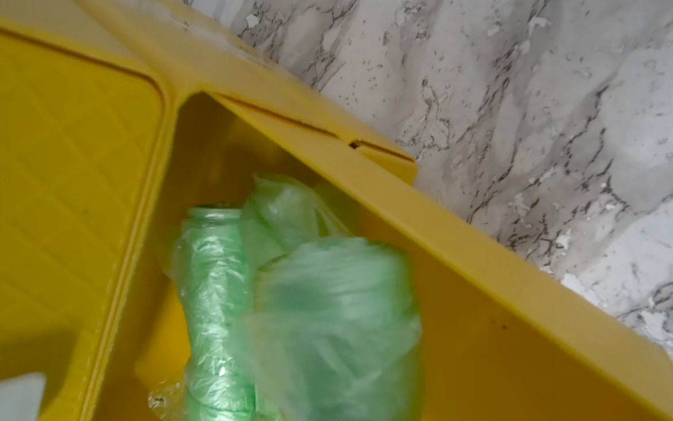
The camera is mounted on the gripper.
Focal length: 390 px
Q1. How far from the camera would you say pixel (147,187) is?
A1. Pixel (147,187) has a depth from the camera of 10.3 centimeters.

Q2. I'm trying to figure out if pixel (68,415) or pixel (505,215) is closer to the camera. Which?
A2. Between pixel (505,215) and pixel (68,415), the nearer to the camera turns out to be pixel (68,415).

Q3. From the camera's point of view, is pixel (384,20) or pixel (301,159) farther away?
A3. As for pixel (301,159) and pixel (384,20), the farther away is pixel (384,20).

Q4. How much distance lies between pixel (56,56) and pixel (384,20), point to point?
A4. The real-world distance between pixel (56,56) and pixel (384,20) is approximately 19.6 centimeters.

Q5. If you stretched a string from pixel (505,215) straight to pixel (301,159), how long would it be?
A5. The real-world distance between pixel (505,215) and pixel (301,159) is approximately 14.0 centimeters.

Q6. Is it the case that pixel (339,2) is closer to the camera than pixel (56,56)?
A6. no

Q7. how far away is pixel (147,187) from pixel (68,415)
A7. distance from pixel (68,415) to pixel (147,187) is roughly 7.9 centimeters

